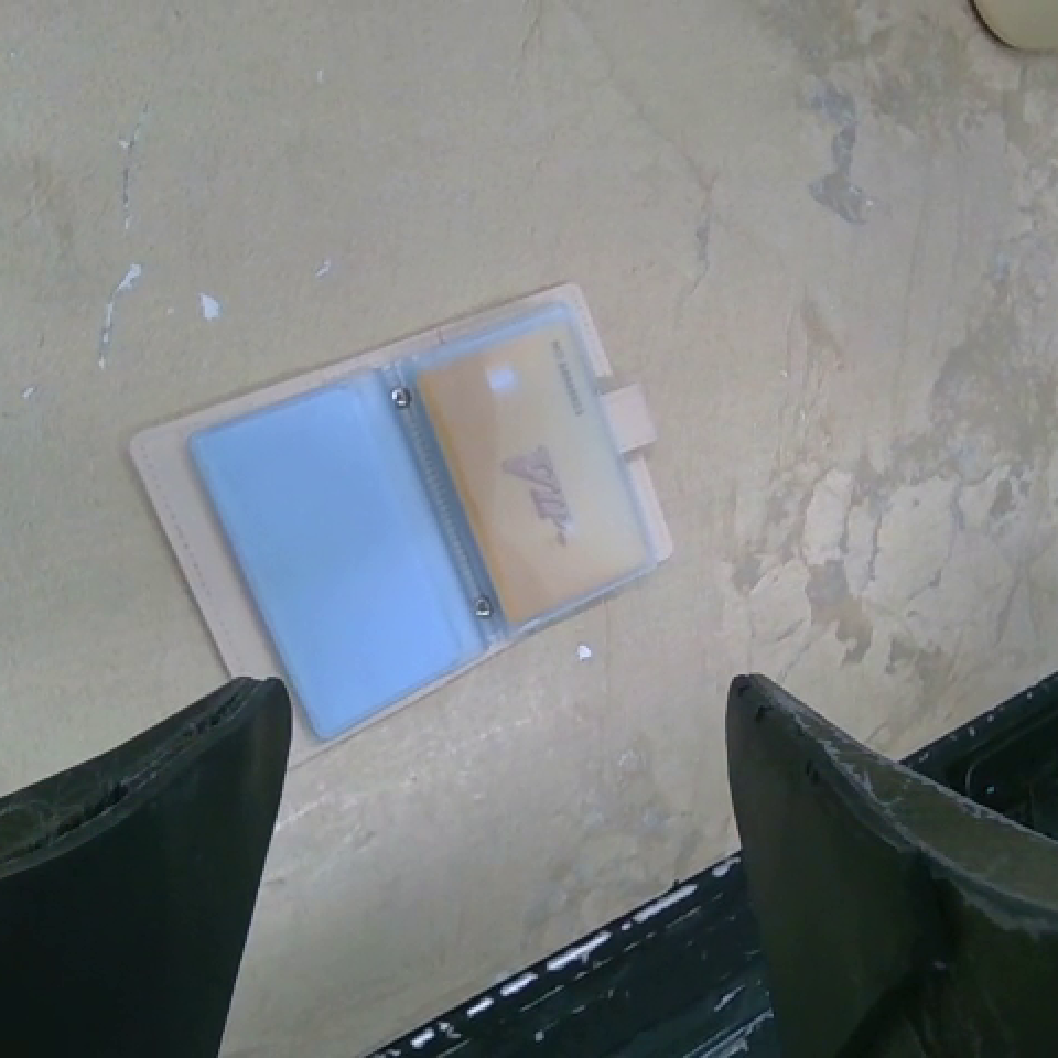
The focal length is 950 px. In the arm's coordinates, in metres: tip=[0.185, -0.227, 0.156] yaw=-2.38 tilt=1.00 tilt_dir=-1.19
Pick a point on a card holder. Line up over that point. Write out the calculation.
Card holder: pixel (406, 501)
Where the gripper would land: (276, 654)
Gap right in the picture: about 0.036 m
Gap up in the picture: about 0.045 m
Picture right, in the arm's axes = (cos(yaw), sin(yaw)) = (cos(-2.38), sin(-2.38)) = (-0.724, -0.690)
Picture up, in the arm's axes = (-sin(yaw), cos(yaw)) = (0.690, -0.724)
Move = gap right * picture right + gap up * picture up = 0.036 * (-0.724, -0.690) + 0.045 * (0.690, -0.724) = (0.005, -0.057) m
Target = tip + move = (0.185, -0.227) + (0.005, -0.057) = (0.190, -0.284) m
Distance to move = sqrt(0.005^2 + (-0.057)^2) = 0.057 m
Lined up before the move (within 0.02 m)? 0.057 >= 0.02, so no
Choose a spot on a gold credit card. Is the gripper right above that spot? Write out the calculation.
Gold credit card: pixel (510, 397)
Where the gripper would land: (276, 654)
Gap right in the picture: about 0.068 m
Gap up in the picture: about 0.079 m
Picture right, in the arm's axes = (cos(yaw), sin(yaw)) = (cos(-2.38), sin(-2.38)) = (-0.724, -0.690)
Picture up, in the arm's axes = (-sin(yaw), cos(yaw)) = (0.690, -0.724)
Move = gap right * picture right + gap up * picture up = 0.068 * (-0.724, -0.690) + 0.079 * (0.690, -0.724) = (0.005, -0.104) m
Target = tip + move = (0.185, -0.227) + (0.005, -0.104) = (0.190, -0.331) m
Distance to move = sqrt(0.005^2 + (-0.104)^2) = 0.104 m
Lined up (within 0.02 m)? 0.104 >= 0.02, so no
